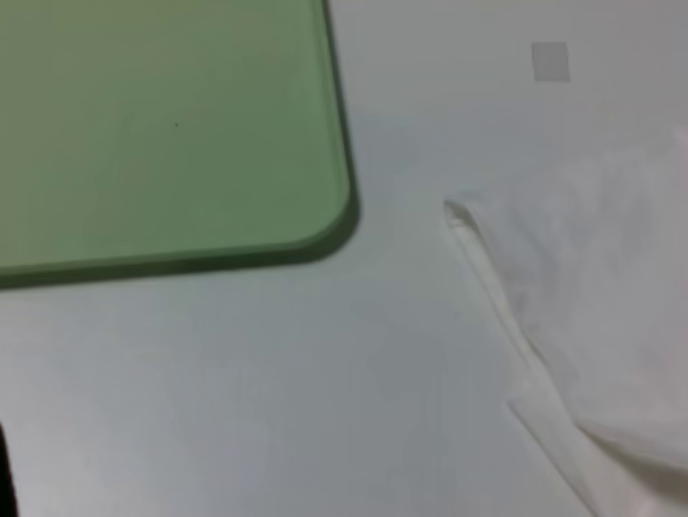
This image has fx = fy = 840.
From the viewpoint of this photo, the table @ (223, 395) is 38.9 cm away.
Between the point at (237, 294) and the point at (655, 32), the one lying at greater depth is the point at (655, 32).
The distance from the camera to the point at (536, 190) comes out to 42.6 cm.
